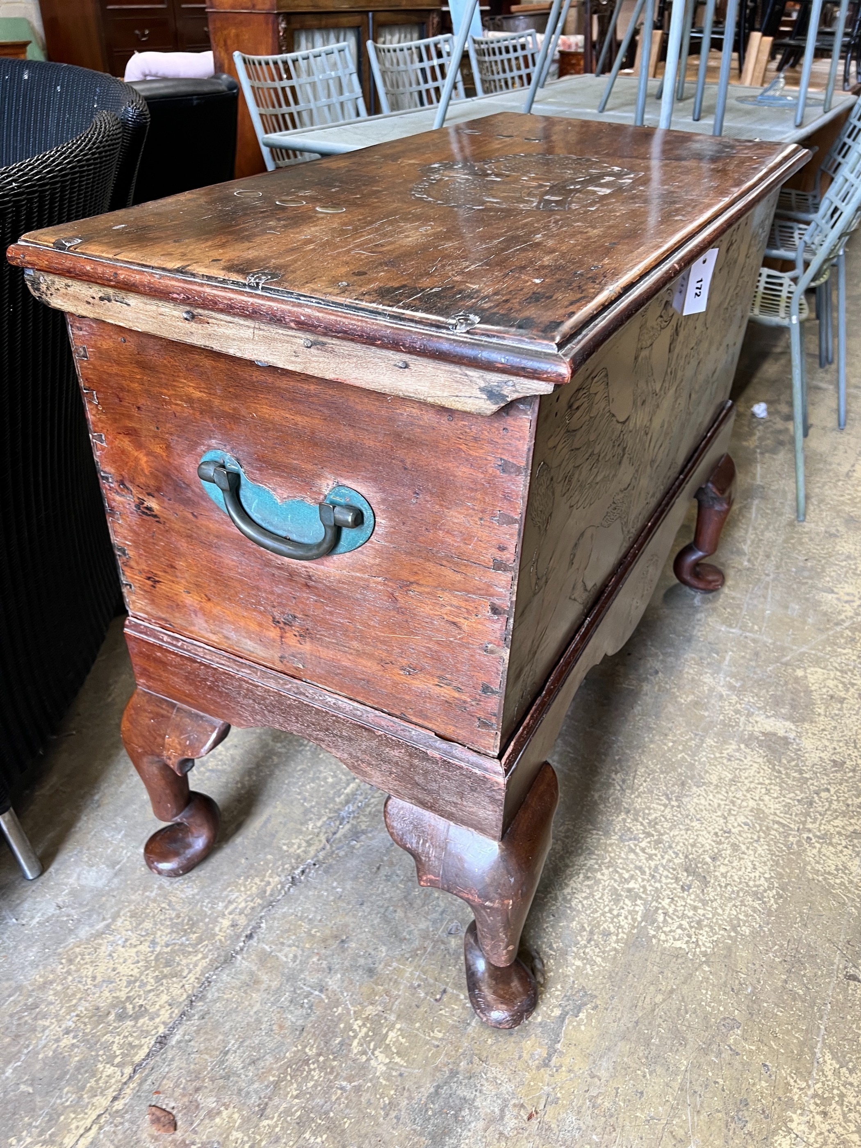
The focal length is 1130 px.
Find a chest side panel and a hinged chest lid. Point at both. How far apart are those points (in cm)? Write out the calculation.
Chest side panel: at (622, 450), depth ≈ 127.7 cm
Hinged chest lid: at (441, 240), depth ≈ 112.5 cm
Gap across the image ≈ 28.2 cm
Depth gap = 127.7 − 112.5 = 15.2 cm
Total distance = √(gap across the image² + depth gap²) = √(28.2² + 15.2²) = 32.0 cm
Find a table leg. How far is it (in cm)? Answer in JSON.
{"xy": [487, 891], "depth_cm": 121.4}
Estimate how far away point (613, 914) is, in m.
1.50
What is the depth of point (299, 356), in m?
1.00
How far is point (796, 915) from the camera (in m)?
1.51
